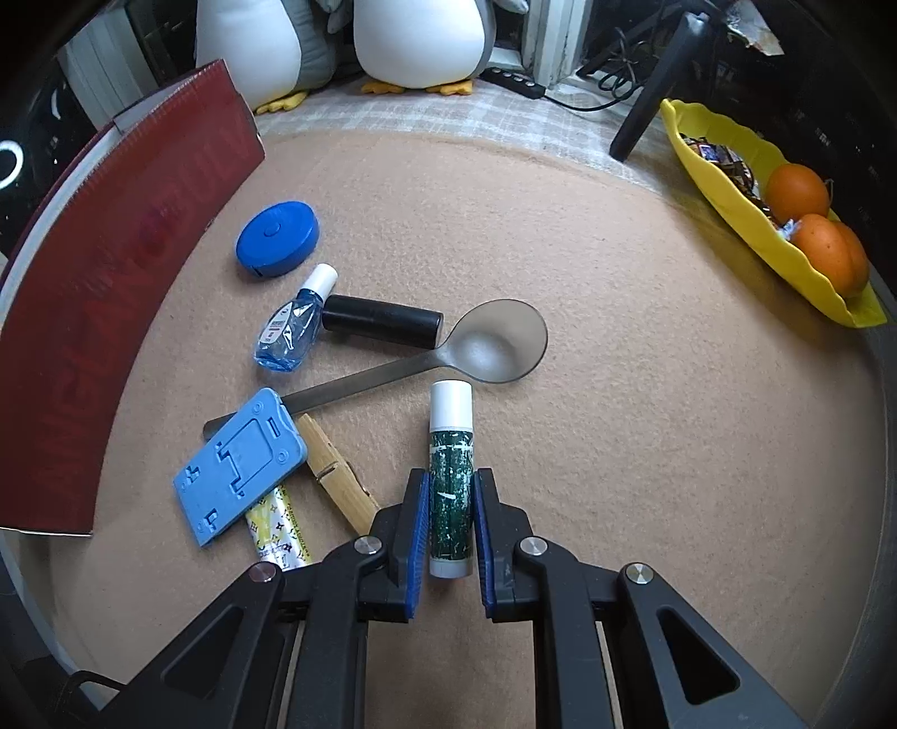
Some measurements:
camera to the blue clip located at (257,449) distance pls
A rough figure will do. 121 mm
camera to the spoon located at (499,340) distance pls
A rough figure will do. 142 mm
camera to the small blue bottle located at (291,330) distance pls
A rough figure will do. 132 mm
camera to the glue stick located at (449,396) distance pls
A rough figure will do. 124 mm
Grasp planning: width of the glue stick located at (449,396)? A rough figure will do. 14 mm
